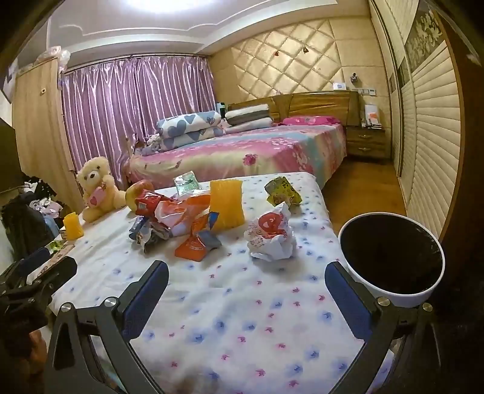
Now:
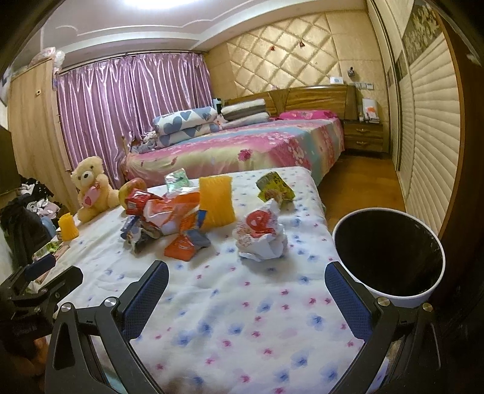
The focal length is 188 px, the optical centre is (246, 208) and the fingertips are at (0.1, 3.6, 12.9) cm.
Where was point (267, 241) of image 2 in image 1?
[279, 242]
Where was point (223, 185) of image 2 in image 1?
[233, 188]
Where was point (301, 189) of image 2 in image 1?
[307, 193]
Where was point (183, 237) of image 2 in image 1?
[195, 238]
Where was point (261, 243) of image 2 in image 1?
[273, 243]
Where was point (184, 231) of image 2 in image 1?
[196, 232]
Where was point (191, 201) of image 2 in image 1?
[202, 203]
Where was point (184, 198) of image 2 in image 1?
[195, 200]
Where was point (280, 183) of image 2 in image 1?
[288, 187]
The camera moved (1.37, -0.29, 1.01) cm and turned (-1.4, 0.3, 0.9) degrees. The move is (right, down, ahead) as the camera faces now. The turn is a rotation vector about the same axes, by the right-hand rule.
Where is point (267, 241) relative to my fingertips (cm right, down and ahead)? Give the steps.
Same point in image 1: (279, 242)
Lens distortion: small
With the camera's turn undone = (279, 242) rotated by (1.4, -0.3, -0.9) degrees = (278, 237)
Disparity in x = 278 − 267 = 11 px
Pixels from centre = 278 − 246 = 32 px
Depth = (focal length × move right − pixels from centre × move ahead) ÷ disparity = (188 × 1.37 − 32 × 1.01) ÷ 11 = (257.56 − 32.32) ÷ 11 = 225.24 ÷ 11 = 20.5 cm
Right of the camera = (x − centre x) × depth ÷ focal length = (267 − 246) × 20.5 ÷ 188 = 2.3 cm
Down from the camera = (y − centre y) × depth ÷ focal length = (241 − 208) × 20.5 ÷ 188 = 3.6 cm
From the fingertips = (right, down, depth) − fingertips = (2.3, 3.6, 20.5) − (0.1, 3.6, 12.9) = (2.2, 0.0, 7.6) cm
Between the fingers? no
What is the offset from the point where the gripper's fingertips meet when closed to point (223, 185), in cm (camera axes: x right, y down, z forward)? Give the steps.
Same point in image 1: (233, 188)
Lens distortion: small
With the camera's turn undone = (233, 188) rotated by (1.4, -0.3, -0.9) degrees = (232, 184)
Disparity in x = 232 − 223 = 9 px, too small to triangulate
Estimated depth ≈ 29.3 cm
Right of the camera ≈ -3.7 cm
Down from the camera ≈ -3.7 cm
From the fingertips = (right, down, depth) − fingertips = (-3.7, -3.7, 29.3) − (0.1, 3.6, 12.9) = (-3.8, -7.3, 16.4) cm
Between the fingers? no
